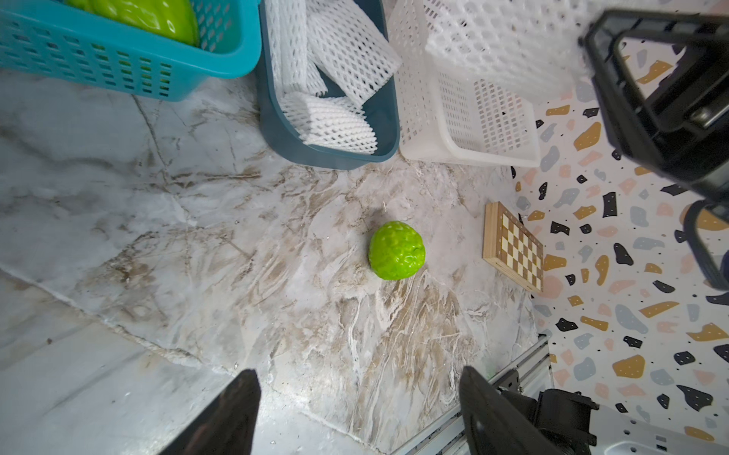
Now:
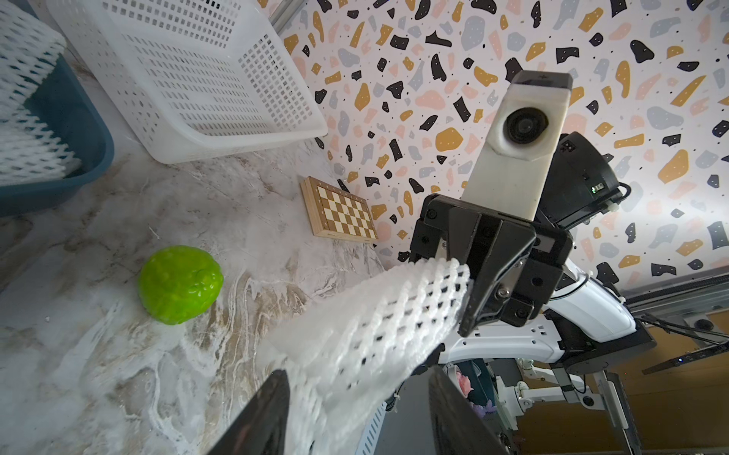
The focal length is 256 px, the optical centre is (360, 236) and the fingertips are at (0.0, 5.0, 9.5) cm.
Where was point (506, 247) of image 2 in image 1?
out of view
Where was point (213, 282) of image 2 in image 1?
[420, 261]
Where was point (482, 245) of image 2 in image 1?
out of view
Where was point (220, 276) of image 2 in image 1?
[424, 259]
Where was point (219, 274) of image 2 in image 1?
[424, 257]
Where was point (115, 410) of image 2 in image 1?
[336, 315]
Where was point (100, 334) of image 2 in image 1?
[343, 261]
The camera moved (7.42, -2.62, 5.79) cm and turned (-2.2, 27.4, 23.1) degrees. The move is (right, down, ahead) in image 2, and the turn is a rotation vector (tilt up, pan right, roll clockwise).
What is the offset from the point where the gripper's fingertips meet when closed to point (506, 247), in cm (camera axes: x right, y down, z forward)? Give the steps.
In image 1: out of view, so can't triangulate
Depth ≈ 15.3 cm
Right of the camera = (x − centre x) × depth ÷ focal length = (506 − 360) × 15.3 ÷ 256 = 8.7 cm
Down from the camera = (y − centre y) × depth ÷ focal length = (247 − 236) × 15.3 ÷ 256 = 0.7 cm
Offset = (right, down, depth) − fingertips = (8.7, 0.7, 15.3) − (0.0, 5.0, 9.5) = (8.7, -4.3, 5.8) cm
Between the fingers? no
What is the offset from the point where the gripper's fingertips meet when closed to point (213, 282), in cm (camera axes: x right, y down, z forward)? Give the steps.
In image 1: (420, 261)
Lens distortion: small
Without the rotation = (420, 261) rotated by (2.2, -27.4, -23.1) degrees = (302, 250)
Shift in x = 302 − 213 = 89 px
Pixels from centre = 302 − 360 = -58 px
Depth = (focal length × move right − pixels from centre × move ahead) ÷ shift = (256 × 7.42 − (-58) × 5.79) ÷ 89 = (1899.52 − (-335.82)) ÷ 89 = 2235.34 ÷ 89 = 25.1 cm
Right of the camera ≈ -14.4 cm
Down from the camera ≈ 4.2 cm
Offset = (right, down, depth) − fingertips = (-14.4, 4.2, 25.1) − (0.0, 5.0, 9.5) = (-14.4, -0.8, 15.6) cm
Between the fingers? no
